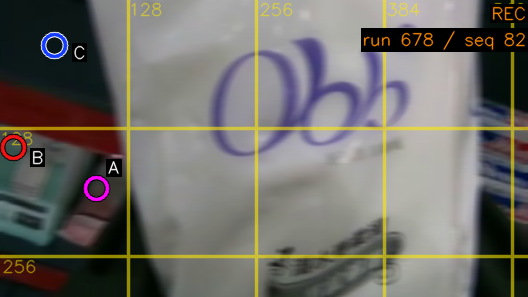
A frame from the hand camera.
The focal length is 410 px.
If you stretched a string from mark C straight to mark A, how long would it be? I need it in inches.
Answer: About 14.8 in apart.
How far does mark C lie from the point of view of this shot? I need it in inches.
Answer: Maybe 15.6 in.
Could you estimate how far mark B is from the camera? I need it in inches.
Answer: About 26.4 in from the camera.
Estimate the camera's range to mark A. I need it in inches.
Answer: Around 28.3 in.
